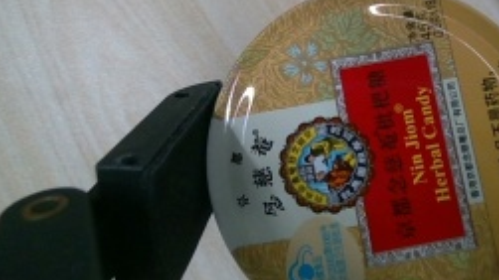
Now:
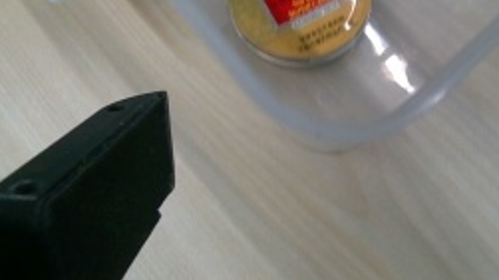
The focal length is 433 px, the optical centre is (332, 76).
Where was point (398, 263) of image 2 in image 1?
out of view
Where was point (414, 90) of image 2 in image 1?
out of view
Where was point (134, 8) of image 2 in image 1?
out of view
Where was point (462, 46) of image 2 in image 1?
out of view
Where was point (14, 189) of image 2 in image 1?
on the gripper
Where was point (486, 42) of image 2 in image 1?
out of view
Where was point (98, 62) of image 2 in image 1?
out of view
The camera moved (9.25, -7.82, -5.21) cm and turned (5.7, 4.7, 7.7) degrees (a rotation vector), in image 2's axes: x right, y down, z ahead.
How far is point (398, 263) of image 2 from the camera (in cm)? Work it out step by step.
In image 1: out of view, so can't triangulate
Estimated depth ≈ 20.1 cm
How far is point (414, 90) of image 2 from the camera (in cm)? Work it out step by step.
In image 1: out of view, so can't triangulate
Estimated depth ≈ 22.2 cm
